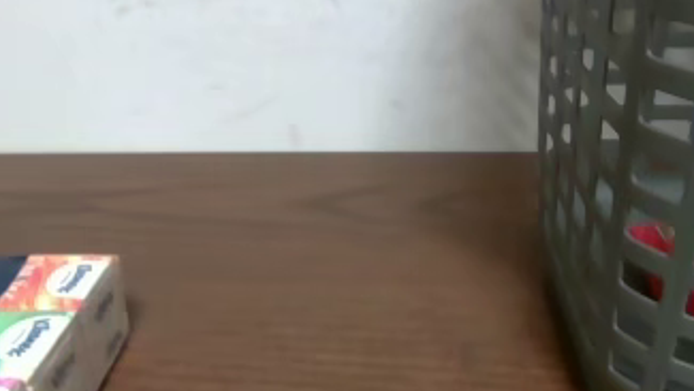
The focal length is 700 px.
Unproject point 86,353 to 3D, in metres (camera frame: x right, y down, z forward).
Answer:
(-0.129, 0.078, 0.332)

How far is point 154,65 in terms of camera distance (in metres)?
0.603

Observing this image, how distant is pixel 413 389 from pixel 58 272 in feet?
0.642

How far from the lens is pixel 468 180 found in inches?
22.59

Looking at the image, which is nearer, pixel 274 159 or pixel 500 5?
pixel 500 5

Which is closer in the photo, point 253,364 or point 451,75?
point 253,364

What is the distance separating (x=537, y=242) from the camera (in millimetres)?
484

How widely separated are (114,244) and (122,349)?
0.124m

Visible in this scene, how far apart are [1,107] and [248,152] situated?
22.8cm

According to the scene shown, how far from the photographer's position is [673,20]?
219 millimetres

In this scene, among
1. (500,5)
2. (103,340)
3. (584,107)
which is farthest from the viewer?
(500,5)

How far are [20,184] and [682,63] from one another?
1.697 feet

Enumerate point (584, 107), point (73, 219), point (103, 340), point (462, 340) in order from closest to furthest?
point (584, 107)
point (103, 340)
point (462, 340)
point (73, 219)

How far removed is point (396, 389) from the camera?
35.0 cm

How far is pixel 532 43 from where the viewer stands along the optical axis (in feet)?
1.908

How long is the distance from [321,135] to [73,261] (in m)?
0.299

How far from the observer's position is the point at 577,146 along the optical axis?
321 mm

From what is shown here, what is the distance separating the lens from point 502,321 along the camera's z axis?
1.322 feet

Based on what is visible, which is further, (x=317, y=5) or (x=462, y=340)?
(x=317, y=5)

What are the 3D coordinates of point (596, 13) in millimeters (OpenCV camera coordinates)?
(96, -69, 279)

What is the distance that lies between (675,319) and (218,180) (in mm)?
400

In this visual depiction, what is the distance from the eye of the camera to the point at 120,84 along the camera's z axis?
0.610 metres

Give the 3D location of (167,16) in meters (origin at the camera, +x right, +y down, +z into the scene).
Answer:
(-0.149, -0.146, 0.584)
